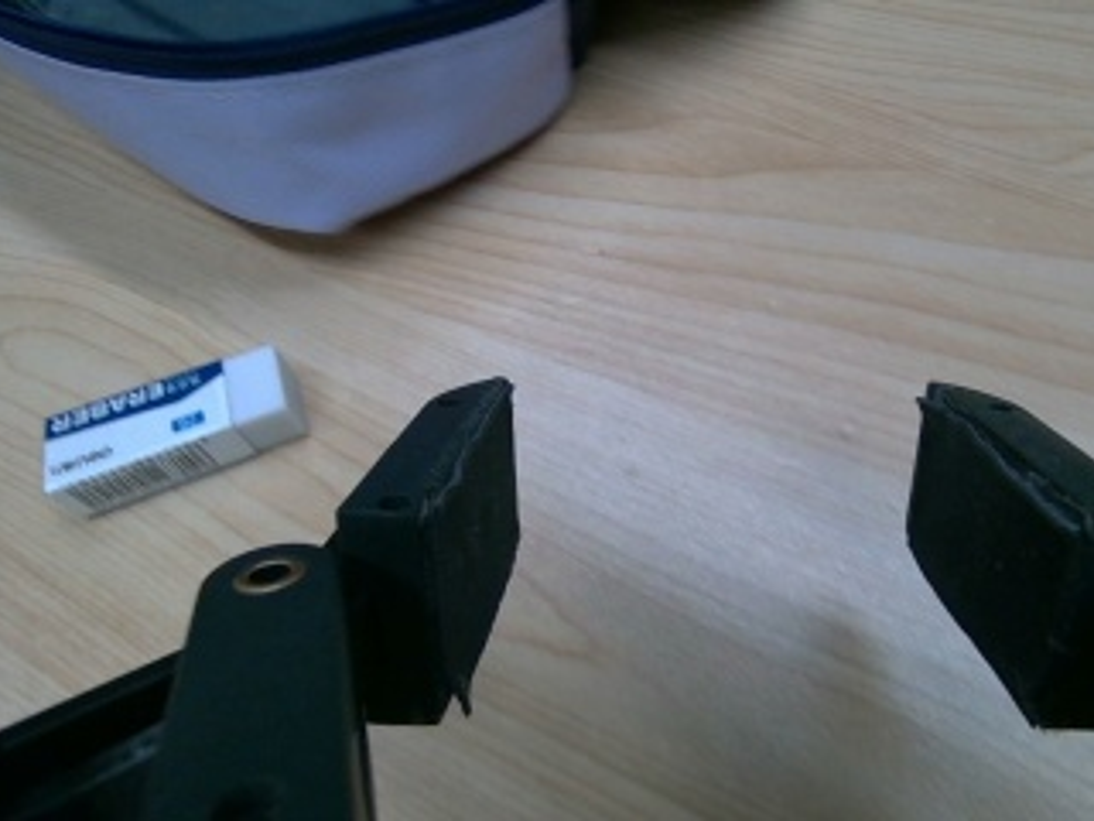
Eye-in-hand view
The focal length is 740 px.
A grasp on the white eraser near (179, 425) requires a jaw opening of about 2.0 cm.
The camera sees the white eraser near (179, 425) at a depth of 13.5 cm.
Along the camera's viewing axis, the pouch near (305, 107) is 14.7 cm out.
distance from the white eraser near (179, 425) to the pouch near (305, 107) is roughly 6.7 cm
